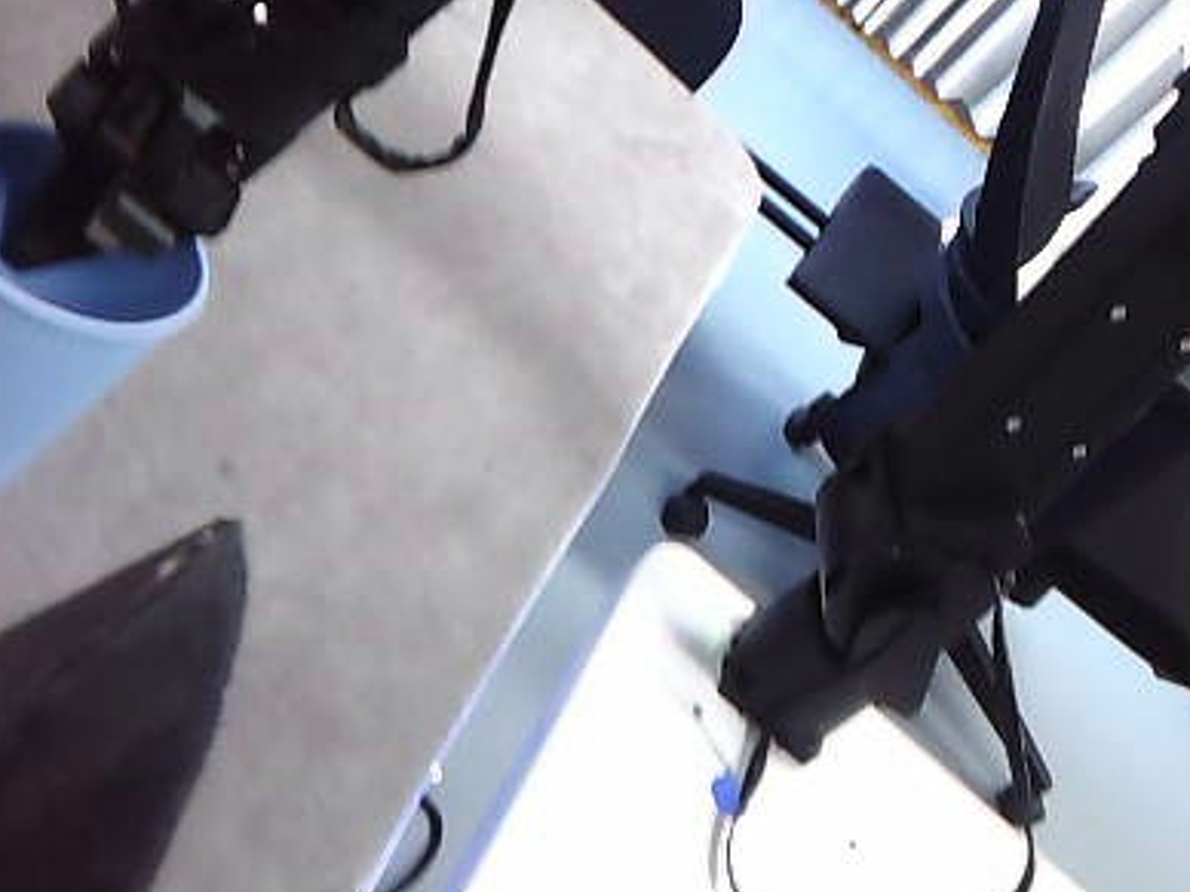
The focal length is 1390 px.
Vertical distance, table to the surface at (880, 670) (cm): 7
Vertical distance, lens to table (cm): 43
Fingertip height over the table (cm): 34
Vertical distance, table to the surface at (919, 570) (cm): 12
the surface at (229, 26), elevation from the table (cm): 20
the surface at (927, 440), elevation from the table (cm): 16
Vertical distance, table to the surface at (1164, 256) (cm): 28
